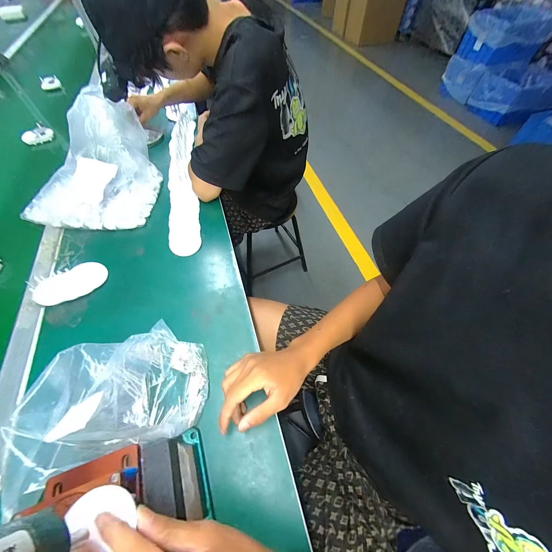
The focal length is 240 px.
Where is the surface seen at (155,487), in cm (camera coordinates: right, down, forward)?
(-12.9, 22.5, 25.3)

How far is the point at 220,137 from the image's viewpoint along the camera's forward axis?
521 millimetres

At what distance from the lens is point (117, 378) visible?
0.352 metres

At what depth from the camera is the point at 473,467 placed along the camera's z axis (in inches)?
7.89

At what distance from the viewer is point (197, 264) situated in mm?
478

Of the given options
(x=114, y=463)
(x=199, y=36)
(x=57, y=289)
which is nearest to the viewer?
(x=114, y=463)

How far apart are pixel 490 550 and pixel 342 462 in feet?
0.877

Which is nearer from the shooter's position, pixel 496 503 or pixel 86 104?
pixel 496 503

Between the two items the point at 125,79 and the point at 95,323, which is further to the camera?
the point at 125,79

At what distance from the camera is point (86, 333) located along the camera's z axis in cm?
39.8

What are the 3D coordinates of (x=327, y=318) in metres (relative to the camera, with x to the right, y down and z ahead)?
(0.089, 0.073, 0.411)

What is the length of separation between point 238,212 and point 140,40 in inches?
19.19

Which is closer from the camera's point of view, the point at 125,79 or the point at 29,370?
the point at 29,370

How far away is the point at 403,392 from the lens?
0.281 m

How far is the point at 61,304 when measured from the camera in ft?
1.377

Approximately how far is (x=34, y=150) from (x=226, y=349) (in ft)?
2.859

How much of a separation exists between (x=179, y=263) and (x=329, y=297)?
101.2 cm

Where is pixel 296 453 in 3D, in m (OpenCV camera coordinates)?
(0.072, 0.619, 0.827)

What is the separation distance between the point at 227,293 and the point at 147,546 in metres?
0.316

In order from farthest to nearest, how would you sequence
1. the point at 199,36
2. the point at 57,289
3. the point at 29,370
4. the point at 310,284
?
1. the point at 310,284
2. the point at 199,36
3. the point at 57,289
4. the point at 29,370

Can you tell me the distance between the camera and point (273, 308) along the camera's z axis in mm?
608

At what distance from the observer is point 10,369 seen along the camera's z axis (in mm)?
353

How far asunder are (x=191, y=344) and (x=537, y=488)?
0.377 m
